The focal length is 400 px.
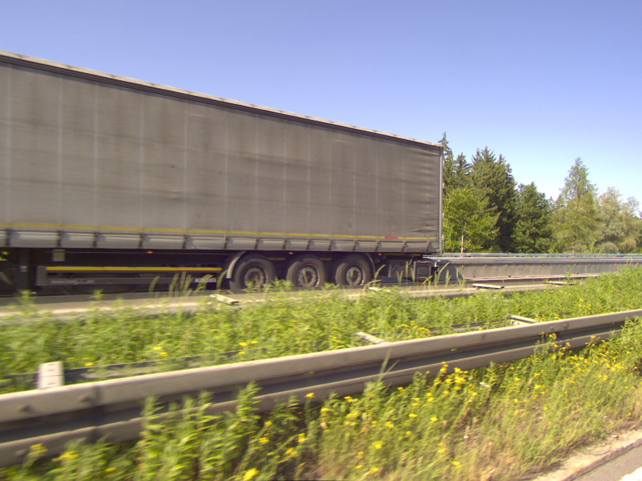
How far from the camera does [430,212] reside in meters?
11.0

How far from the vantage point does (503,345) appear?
3.50 meters

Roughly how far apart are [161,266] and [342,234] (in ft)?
13.7

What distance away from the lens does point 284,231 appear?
8.46 meters

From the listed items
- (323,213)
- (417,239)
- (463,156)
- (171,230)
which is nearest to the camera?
(171,230)

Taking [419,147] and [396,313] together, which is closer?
[396,313]

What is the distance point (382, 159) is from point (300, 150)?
237 centimetres

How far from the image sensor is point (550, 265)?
2023 centimetres

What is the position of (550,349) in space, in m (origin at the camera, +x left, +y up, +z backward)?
(-2.09, -0.96, -3.68)

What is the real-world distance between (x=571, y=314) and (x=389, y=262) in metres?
5.93

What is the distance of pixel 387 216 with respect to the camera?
1012 centimetres

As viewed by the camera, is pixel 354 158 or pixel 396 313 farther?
pixel 354 158

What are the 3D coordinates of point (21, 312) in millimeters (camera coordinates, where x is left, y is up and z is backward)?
(2387, -548, -3068)

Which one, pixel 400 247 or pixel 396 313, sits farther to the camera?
pixel 400 247

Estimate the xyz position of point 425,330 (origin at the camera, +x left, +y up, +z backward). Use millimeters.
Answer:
(-847, -704, -3224)

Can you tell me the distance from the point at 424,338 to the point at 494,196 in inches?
2884

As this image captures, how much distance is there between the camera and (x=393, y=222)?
10.2m

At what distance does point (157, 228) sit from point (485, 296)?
5.57 m

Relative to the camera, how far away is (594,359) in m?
3.86

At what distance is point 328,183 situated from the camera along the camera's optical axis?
9097 mm

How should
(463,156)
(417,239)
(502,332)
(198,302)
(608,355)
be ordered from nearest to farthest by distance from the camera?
(198,302), (502,332), (608,355), (417,239), (463,156)

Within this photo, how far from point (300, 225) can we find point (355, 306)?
527 centimetres

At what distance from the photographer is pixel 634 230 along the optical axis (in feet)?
246
